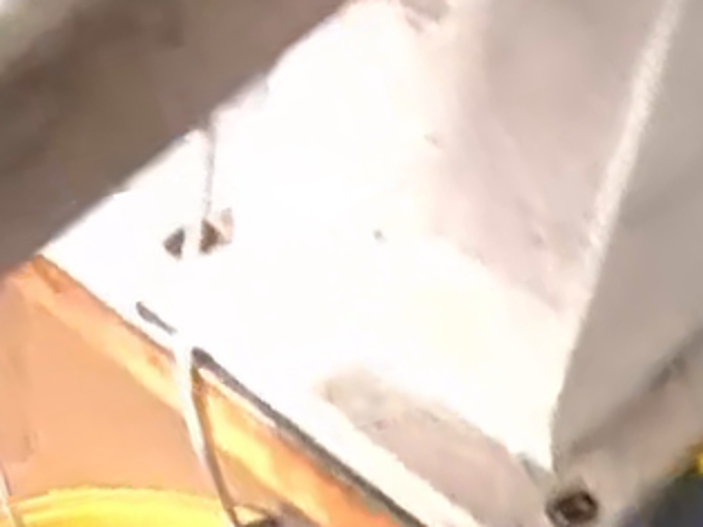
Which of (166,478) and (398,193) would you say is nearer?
(398,193)

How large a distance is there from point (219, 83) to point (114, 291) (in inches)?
8.18

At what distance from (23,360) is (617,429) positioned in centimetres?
60.1

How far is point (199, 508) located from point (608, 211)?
0.669m

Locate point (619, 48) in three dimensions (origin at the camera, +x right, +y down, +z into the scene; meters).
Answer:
(0.071, -0.057, 0.397)

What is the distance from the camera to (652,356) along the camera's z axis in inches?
18.55

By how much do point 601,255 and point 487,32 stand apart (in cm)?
7.1

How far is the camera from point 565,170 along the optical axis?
0.421 m

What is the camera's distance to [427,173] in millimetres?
459

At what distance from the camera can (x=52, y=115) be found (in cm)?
33.2

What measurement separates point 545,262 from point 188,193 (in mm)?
153

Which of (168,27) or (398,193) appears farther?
(398,193)

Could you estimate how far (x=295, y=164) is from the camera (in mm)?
516

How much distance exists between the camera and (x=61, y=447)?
1.036 meters

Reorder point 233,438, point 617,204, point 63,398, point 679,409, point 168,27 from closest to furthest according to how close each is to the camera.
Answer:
point 168,27 < point 617,204 < point 679,409 < point 233,438 < point 63,398

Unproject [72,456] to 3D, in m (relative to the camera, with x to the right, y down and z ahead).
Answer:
(-0.186, 0.129, 1.042)

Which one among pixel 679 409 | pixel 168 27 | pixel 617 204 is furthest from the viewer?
pixel 679 409

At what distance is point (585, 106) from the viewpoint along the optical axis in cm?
41.0

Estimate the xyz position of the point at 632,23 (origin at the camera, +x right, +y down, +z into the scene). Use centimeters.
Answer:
(7.3, -6.3, 39.1)

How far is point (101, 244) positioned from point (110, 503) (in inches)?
21.01

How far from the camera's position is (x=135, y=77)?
337 millimetres

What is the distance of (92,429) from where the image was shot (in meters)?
1.026

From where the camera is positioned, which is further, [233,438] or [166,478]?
[166,478]
